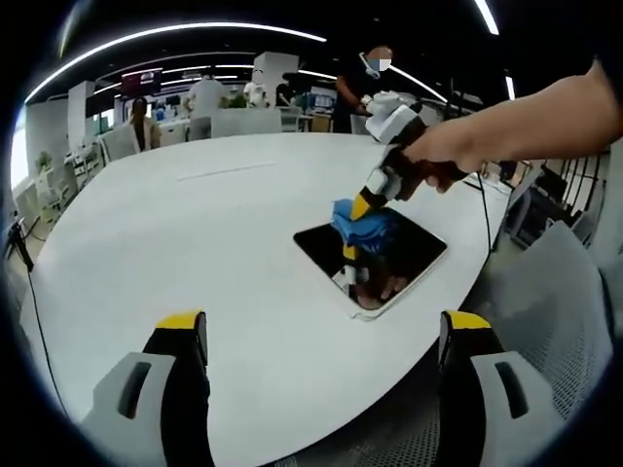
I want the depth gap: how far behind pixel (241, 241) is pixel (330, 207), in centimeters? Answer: 12.0 cm.
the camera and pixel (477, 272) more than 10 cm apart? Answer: Yes.
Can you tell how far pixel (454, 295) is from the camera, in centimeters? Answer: 24.6 cm.
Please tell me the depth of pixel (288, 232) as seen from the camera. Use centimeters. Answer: 33.1 cm.
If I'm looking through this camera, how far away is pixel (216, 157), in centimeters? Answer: 67.5 cm.
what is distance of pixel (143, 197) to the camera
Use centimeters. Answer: 38.4 cm.
